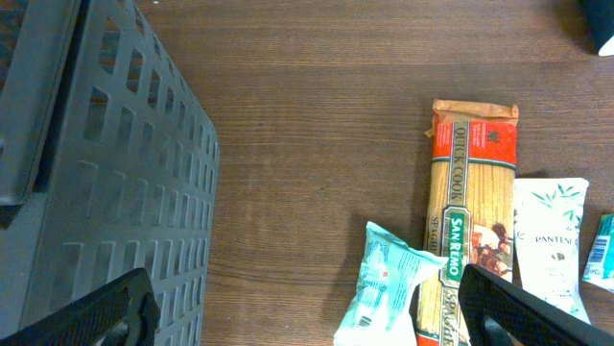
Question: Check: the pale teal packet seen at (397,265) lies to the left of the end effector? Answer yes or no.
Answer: No

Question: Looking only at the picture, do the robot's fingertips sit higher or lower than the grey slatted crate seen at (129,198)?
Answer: Lower

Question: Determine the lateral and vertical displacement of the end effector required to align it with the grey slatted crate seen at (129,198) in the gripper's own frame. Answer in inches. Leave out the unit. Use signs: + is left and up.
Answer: [4.1, -0.8]

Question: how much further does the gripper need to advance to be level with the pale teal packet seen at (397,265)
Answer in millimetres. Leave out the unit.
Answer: 166

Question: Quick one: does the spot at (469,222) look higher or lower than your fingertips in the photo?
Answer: Higher

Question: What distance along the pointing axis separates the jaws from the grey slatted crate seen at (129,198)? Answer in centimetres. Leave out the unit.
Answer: 8.6

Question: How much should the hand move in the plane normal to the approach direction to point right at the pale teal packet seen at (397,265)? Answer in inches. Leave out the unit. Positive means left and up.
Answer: [-3.5, -5.7]

